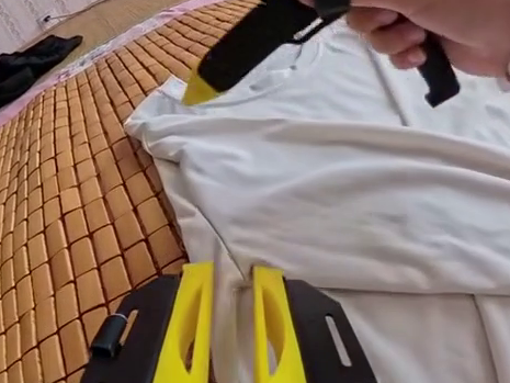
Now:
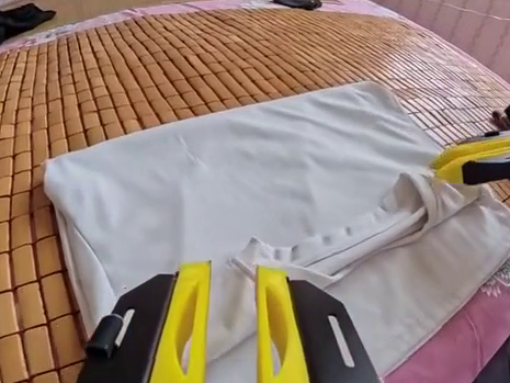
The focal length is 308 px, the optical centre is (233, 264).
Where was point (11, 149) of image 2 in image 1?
[84, 226]
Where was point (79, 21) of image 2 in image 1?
[112, 38]
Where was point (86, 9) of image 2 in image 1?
[114, 25]
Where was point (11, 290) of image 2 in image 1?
out of view
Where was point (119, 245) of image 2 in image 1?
hidden
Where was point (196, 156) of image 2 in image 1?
[372, 201]
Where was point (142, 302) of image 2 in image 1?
on the gripper
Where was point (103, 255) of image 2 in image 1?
out of view
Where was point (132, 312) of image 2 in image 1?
on the gripper
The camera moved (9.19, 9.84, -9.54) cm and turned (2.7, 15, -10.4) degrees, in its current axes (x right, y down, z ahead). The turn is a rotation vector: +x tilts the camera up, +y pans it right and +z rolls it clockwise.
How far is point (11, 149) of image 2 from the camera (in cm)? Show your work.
In image 1: (84, 226)
Lens distortion: too large to triangulate
Estimated depth ≈ 34.5 cm
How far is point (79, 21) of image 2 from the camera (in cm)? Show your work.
In image 1: (112, 38)
Lens distortion: too large to triangulate
Estimated depth ≈ 68.3 cm
